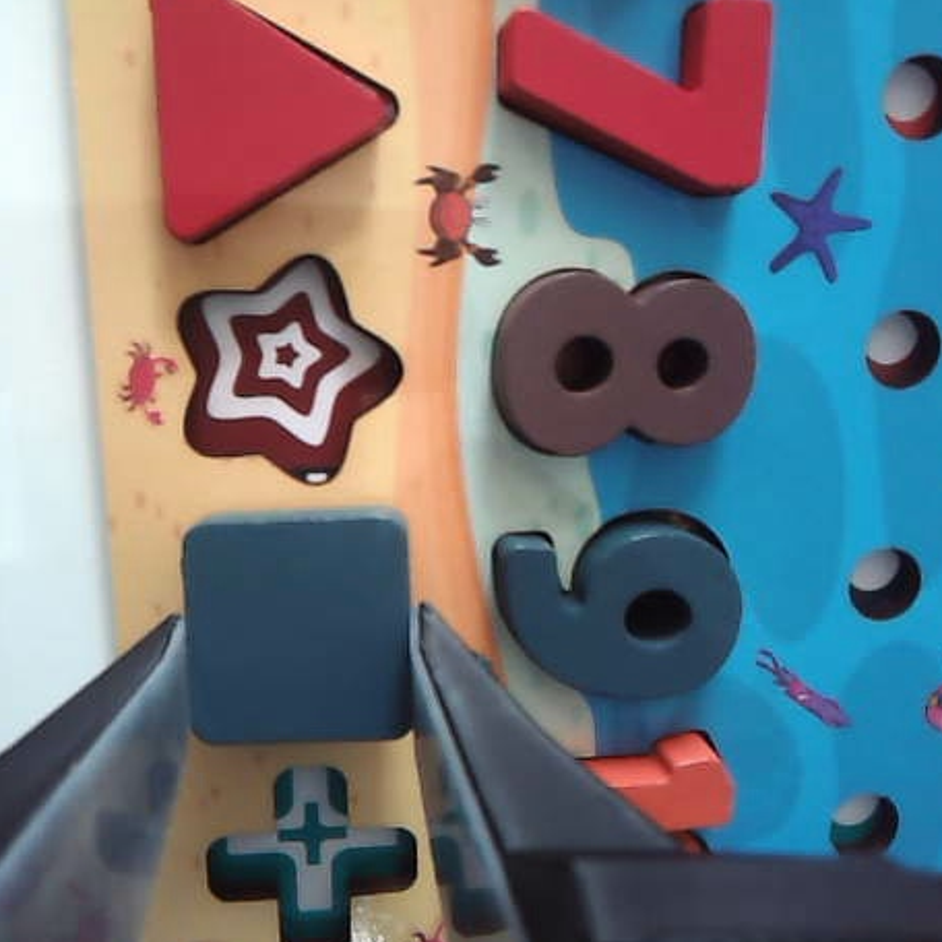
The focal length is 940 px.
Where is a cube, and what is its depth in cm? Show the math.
Position in the image: (298, 624)
Opposite edges: (294, 513), (300, 740)
Size in pixels = sqrt((300 - 294)^2 + (740 - 513)^2) = 227 px
True size: about 3.3 cm
Distance from the camera = focal length * true size / size in pixels = 940 * 3.3 / 227 = 13.7 cm
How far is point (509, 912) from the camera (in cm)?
8.1
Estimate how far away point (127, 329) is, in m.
0.142
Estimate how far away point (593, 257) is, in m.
0.144
